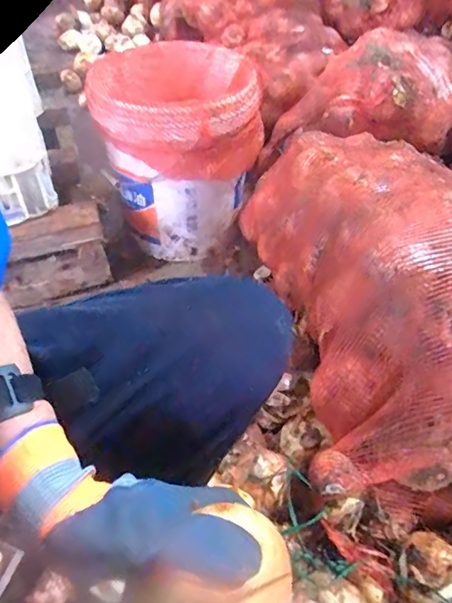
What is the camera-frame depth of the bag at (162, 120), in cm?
84.1
